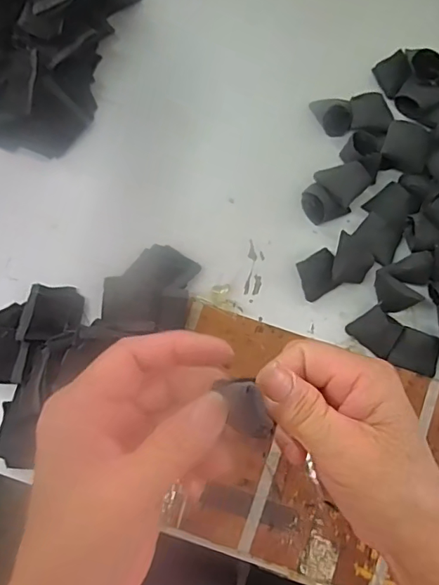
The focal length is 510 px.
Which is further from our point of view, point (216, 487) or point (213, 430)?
point (216, 487)

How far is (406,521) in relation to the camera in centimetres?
19.9

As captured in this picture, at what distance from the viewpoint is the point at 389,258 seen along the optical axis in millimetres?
453

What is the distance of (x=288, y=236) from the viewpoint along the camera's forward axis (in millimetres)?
470

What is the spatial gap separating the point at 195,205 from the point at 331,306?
15.6cm

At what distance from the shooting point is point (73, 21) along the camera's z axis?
483 mm

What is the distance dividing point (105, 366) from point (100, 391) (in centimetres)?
1.0

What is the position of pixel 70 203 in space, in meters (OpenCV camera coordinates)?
(-0.136, -0.081, 0.496)

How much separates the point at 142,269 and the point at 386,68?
30.5 centimetres

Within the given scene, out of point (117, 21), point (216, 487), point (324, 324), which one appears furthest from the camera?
point (117, 21)

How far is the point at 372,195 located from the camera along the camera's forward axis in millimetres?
472

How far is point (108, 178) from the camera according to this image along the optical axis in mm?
501

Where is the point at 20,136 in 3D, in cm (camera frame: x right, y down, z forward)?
(-18.5, -14.4, 50.9)

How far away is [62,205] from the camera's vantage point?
49.6cm

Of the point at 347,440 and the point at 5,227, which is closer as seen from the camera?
the point at 347,440

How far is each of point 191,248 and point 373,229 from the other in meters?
0.16

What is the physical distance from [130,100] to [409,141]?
27.0cm

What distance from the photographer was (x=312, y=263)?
0.45 meters

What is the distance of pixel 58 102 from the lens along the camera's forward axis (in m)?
0.50

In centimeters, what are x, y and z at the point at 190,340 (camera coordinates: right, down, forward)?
(-1.2, 2.0, 21.4)

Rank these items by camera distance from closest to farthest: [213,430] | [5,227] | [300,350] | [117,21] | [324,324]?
[213,430]
[300,350]
[324,324]
[5,227]
[117,21]

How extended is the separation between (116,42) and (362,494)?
1.633ft
